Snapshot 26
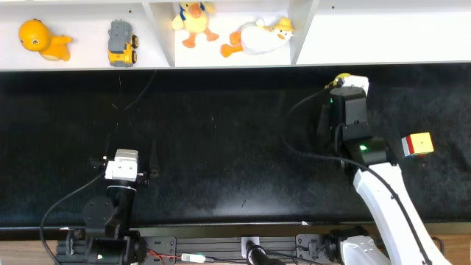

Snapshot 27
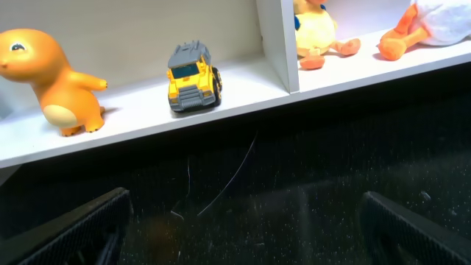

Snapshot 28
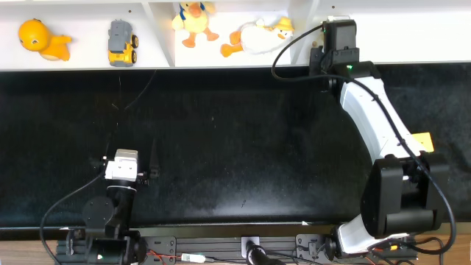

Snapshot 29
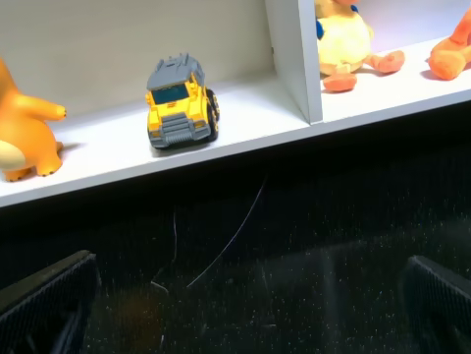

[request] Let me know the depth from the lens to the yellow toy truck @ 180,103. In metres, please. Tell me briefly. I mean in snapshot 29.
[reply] The yellow toy truck @ 180,103 sits about 0.287 meters away.
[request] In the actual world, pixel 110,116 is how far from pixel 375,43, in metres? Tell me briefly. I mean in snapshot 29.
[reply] The distance is about 0.366 meters.
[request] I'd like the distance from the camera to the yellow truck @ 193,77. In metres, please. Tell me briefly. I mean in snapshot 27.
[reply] 0.289 meters, roughly.
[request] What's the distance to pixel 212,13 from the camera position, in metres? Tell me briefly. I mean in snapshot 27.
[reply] It's about 0.414 meters away.
